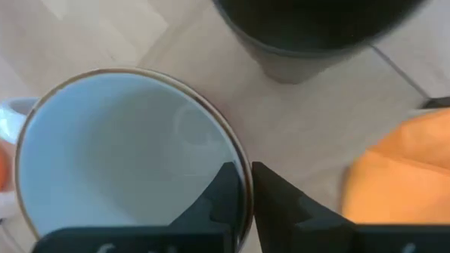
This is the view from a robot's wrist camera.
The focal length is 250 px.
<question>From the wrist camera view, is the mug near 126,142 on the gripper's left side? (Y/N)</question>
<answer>Y</answer>
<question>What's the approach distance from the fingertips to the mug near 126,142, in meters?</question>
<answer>about 0.025 m</answer>
